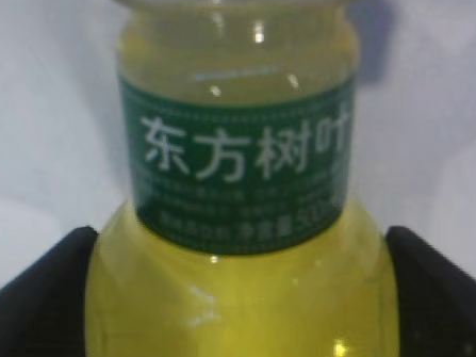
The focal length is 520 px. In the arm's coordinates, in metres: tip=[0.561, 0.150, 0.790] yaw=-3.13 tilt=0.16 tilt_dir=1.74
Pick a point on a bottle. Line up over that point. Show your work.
Bottle: pixel (241, 276)
Going straight down, the gripper lands at: (237, 201)
Gap right in the image ≈ -0.002 m
Gap up in the image ≈ 0.026 m, ignoring height (the point only appears below the landing spot because of the viewpoint)
Image right, in the arm's axes = (cos(yaw), sin(yaw)) = (cos(-3.13), sin(-3.13)) = (-1.000, -0.012)
Image up, in the arm's axes = (-sin(yaw), cos(yaw)) = (0.012, -1.000)
Move = gap right × image right + gap up × image up = -0.002 × (-1.000, -0.012) + 0.026 × (0.012, -1.000) = (0.002, -0.026) m
Target = tip + move = (0.561, 0.150) + (0.002, -0.026) = (0.563, 0.124) m
Length of the move = √(0.002² + (-0.026)²) = 0.026 m
Lined up before moving (within 0.02 m)? 0.026 ≥ 0.02, so no
